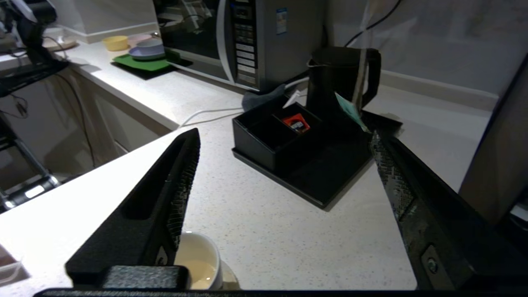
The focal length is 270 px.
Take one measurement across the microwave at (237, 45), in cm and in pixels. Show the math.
Actual size ≈ 54.1 cm
Opposite edges: (164, 45), (321, 45)
Apparent size = 321 - 164 = 157 px
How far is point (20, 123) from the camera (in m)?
1.281
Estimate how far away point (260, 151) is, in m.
0.516
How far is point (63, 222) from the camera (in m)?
0.448
